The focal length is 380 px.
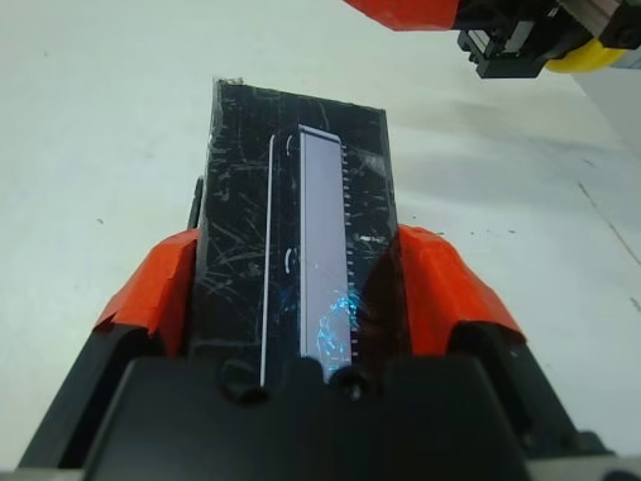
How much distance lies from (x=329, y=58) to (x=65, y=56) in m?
0.231

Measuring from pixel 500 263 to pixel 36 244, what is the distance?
0.259 meters

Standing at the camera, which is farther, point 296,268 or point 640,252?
point 640,252

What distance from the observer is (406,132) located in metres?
0.303

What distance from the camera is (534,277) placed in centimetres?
21.9

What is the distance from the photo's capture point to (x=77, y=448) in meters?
0.057

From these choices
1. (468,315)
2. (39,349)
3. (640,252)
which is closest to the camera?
(468,315)

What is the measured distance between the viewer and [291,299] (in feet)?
0.338

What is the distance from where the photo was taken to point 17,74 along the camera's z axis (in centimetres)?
30.5

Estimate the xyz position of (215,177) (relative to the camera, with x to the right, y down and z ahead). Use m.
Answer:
(-0.032, -0.019, 0.117)

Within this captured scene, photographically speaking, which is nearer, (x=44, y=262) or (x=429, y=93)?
(x=44, y=262)

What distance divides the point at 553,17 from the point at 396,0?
0.264 feet

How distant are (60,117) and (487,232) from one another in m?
0.305

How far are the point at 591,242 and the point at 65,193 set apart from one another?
12.72 inches

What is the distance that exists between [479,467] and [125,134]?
29.2 centimetres

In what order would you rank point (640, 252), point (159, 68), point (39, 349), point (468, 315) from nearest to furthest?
point (468, 315) → point (39, 349) → point (640, 252) → point (159, 68)

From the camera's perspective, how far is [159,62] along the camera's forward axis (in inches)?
13.30

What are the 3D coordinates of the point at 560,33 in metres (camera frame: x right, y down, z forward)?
(0.118, -0.101, 0.200)

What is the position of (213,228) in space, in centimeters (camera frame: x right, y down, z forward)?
(-3.1, -0.3, 10.9)

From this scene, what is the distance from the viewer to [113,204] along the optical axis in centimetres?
22.6

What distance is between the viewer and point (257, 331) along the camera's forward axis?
9.7cm

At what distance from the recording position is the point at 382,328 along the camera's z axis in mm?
105

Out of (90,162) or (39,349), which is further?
(90,162)
